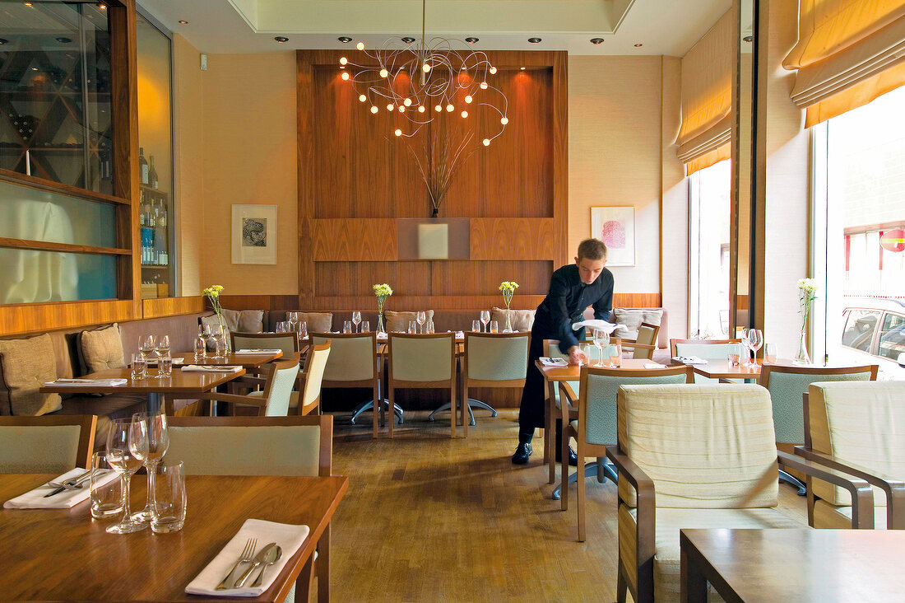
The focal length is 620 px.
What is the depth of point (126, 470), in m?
1.31
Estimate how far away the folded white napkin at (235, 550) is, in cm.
114.6
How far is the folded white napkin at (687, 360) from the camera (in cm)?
408.2
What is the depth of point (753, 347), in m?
3.81
